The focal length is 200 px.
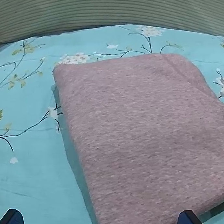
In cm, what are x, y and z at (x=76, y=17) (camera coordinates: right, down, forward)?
(-10.2, -29.6, 56.4)

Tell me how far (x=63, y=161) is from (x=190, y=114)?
18.7cm

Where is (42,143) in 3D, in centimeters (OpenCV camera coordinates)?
(-10.8, 4.6, 29.9)

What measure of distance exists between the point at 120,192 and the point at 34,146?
0.167 meters

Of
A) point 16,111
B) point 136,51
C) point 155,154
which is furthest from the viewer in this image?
point 136,51

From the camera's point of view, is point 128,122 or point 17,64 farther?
point 17,64

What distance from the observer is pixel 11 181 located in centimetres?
24.5

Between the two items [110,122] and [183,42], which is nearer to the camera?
[110,122]

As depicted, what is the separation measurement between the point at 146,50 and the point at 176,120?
0.933ft

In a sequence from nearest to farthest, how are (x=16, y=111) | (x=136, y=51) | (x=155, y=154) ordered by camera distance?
(x=155, y=154) < (x=16, y=111) < (x=136, y=51)

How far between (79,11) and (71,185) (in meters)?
0.512

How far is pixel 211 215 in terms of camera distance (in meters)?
0.197

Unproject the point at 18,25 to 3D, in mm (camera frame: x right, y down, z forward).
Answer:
(-302, -308, 584)

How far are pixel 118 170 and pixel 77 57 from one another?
356 millimetres

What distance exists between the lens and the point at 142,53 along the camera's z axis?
478 millimetres

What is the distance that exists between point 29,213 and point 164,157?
6.94 inches

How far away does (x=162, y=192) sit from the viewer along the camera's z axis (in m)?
0.194

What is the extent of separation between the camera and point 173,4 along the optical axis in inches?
20.17

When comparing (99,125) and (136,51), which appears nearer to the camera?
(99,125)

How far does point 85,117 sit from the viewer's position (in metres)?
0.270

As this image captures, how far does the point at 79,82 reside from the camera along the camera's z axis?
332mm

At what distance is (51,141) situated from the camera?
0.300 m

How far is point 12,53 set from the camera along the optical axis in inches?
21.36
